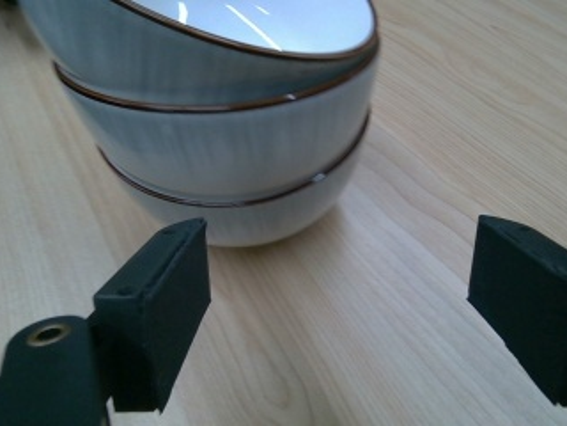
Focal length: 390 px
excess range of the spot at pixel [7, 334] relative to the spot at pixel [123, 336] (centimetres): 10.8
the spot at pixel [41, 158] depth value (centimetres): 23.7
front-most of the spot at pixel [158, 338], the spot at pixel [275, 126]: spot at pixel [158, 338]
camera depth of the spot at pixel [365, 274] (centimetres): 18.4
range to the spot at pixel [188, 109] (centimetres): 10.5
